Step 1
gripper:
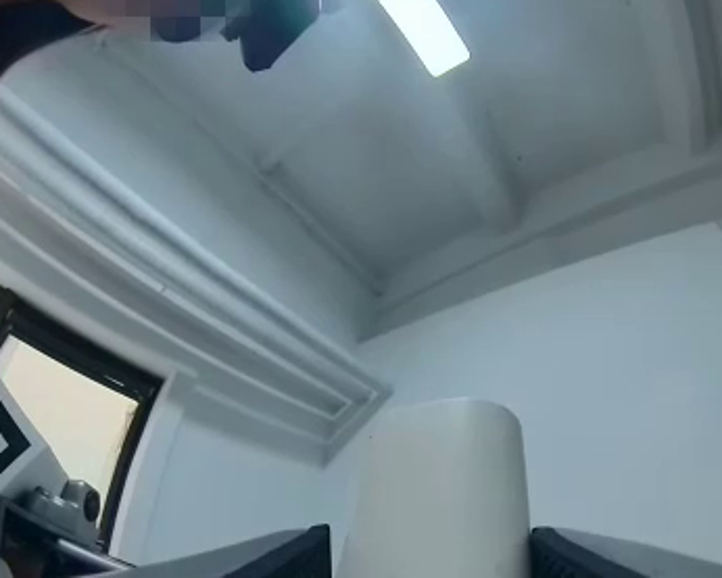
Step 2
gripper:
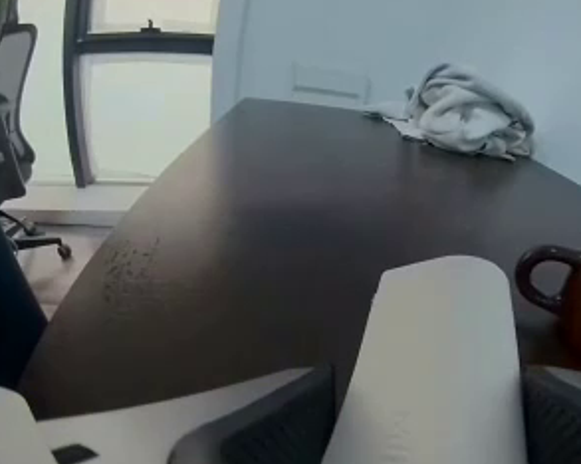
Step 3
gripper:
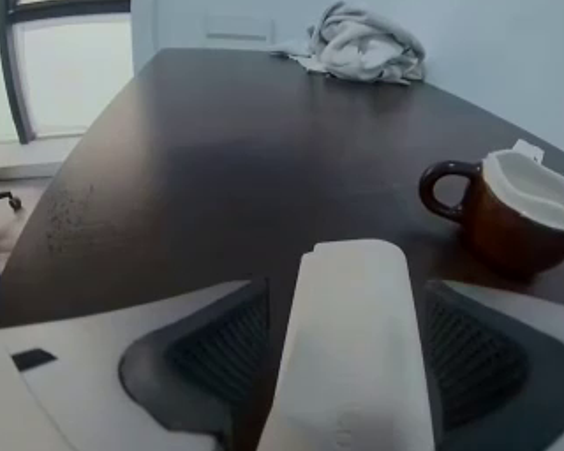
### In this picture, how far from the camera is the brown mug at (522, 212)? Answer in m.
0.14

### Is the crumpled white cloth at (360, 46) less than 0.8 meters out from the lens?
Yes

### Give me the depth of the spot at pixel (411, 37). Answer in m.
0.55

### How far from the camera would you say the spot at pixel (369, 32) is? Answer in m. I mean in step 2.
1.35

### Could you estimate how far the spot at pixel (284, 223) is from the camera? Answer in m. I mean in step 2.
0.29

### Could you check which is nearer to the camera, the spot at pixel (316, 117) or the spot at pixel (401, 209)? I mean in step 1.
spot at pixel (316, 117)

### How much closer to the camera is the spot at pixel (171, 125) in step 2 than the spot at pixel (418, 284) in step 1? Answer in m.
0.99

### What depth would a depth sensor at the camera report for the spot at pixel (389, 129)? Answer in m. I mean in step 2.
0.74

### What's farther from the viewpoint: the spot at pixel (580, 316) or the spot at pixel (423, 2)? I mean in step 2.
spot at pixel (423, 2)

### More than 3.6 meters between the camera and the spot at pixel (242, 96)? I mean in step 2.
No

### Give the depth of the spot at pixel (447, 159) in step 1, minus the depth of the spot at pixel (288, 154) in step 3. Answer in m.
2.17

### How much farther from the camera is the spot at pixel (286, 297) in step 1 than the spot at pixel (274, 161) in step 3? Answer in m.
2.10

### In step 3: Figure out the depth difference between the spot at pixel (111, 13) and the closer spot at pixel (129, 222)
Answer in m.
1.03

